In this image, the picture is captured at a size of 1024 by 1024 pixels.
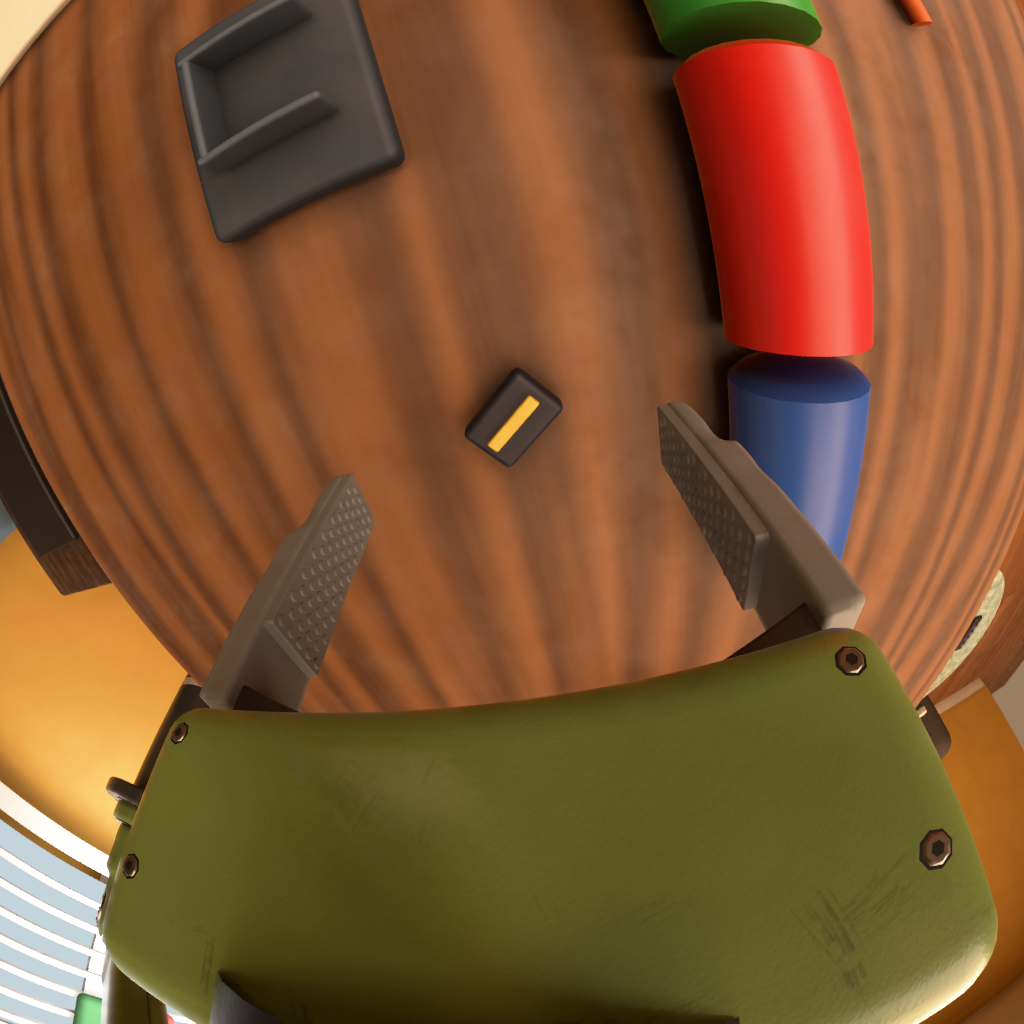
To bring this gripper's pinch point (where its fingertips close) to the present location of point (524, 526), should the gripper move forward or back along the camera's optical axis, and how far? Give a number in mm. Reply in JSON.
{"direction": "forward", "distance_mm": 90}

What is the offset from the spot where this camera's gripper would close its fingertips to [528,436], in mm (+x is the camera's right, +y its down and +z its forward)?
(9, -19, 49)

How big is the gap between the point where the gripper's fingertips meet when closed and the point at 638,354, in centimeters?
9.1

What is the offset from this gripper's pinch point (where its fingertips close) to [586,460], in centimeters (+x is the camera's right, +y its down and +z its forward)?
(3.9, -1.0, 6.9)

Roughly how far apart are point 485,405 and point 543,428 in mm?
28

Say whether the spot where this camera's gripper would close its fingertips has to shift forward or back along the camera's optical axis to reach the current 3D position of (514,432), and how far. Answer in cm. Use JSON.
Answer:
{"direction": "forward", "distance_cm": 4.6}

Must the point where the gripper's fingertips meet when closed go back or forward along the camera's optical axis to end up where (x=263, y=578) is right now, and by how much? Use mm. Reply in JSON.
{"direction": "back", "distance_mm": 42}

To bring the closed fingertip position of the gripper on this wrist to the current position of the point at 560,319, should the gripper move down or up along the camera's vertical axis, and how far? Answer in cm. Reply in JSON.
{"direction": "up", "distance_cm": 6.8}

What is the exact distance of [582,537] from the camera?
9.44 inches

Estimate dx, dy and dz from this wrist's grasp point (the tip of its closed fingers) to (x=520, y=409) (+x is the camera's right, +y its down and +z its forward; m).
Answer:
(0.006, -0.029, 0.040)

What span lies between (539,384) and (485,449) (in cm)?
3.8

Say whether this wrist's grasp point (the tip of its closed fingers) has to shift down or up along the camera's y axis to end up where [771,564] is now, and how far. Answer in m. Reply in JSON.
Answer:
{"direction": "down", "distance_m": 0.026}

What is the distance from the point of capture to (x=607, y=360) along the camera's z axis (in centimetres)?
18.7

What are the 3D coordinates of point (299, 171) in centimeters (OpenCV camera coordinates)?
(-8.4, -13.5, 12.2)

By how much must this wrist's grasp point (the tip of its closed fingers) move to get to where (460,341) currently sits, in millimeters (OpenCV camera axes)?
(-21, -60, 37)

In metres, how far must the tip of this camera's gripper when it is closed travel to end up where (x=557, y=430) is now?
0.069

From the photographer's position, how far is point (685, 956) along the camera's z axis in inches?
0.80

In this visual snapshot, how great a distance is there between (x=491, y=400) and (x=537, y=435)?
26 millimetres

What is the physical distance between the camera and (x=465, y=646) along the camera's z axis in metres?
0.290

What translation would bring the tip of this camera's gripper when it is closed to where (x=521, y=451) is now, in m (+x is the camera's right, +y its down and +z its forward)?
(0.006, -0.012, 0.053)
